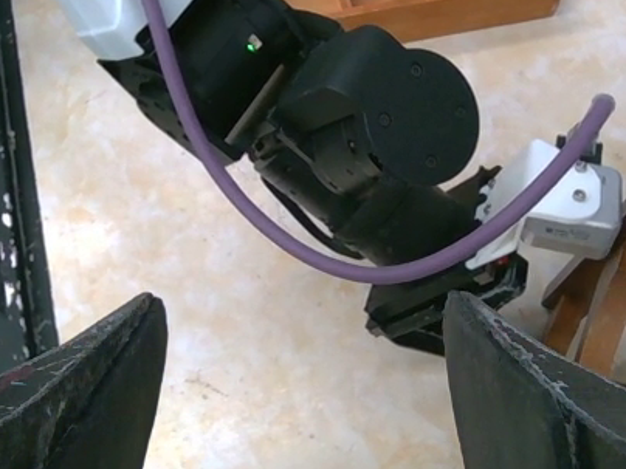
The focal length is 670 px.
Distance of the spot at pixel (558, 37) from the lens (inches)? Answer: ~21.5 inches
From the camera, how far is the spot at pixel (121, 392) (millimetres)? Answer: ~115 millimetres
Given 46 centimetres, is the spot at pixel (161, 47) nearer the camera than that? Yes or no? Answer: Yes
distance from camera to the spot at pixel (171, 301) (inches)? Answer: ~19.2 inches
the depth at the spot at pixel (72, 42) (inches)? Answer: ~22.7 inches
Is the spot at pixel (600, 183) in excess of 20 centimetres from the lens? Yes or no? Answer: Yes
